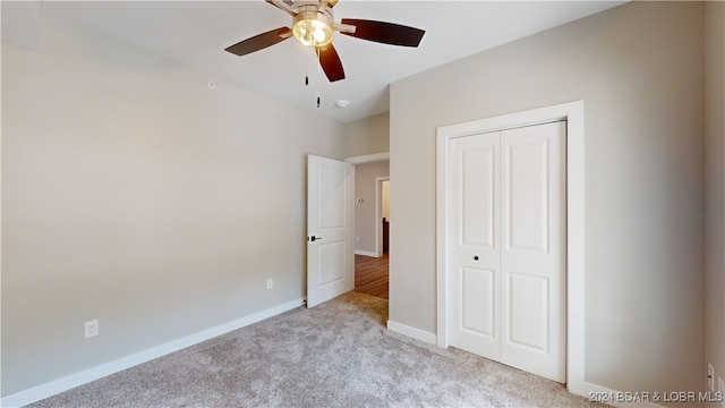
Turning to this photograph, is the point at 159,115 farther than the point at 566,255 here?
Yes

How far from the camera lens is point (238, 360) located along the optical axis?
2318 millimetres

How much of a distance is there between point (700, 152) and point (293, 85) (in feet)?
10.3

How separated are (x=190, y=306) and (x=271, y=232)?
1.06m

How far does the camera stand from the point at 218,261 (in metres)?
2.81

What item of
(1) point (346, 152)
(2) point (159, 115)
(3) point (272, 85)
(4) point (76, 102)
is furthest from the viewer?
(1) point (346, 152)

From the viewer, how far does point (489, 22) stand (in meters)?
1.97

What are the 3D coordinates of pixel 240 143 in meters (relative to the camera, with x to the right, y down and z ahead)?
(-1.31, -0.65, 3.00)

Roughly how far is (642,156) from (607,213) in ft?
1.27

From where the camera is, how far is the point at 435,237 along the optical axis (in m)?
2.59

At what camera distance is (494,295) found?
232 cm

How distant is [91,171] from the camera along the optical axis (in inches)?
81.1

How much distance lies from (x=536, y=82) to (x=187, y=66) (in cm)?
299

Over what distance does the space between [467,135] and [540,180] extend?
2.25 ft

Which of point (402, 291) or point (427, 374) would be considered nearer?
point (427, 374)

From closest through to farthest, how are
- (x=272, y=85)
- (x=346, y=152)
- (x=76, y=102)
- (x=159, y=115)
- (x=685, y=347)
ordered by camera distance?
(x=685, y=347), (x=76, y=102), (x=159, y=115), (x=272, y=85), (x=346, y=152)

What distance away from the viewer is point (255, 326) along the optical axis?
297 cm

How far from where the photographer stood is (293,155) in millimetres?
3541

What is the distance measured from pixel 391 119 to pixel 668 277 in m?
2.35

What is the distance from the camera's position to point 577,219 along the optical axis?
1.90 meters

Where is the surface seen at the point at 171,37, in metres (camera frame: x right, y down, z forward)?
(-1.48, -1.28, 2.16)

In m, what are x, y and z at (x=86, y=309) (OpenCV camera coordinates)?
(-2.02, 0.78, 2.05)

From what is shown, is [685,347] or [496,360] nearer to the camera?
[685,347]
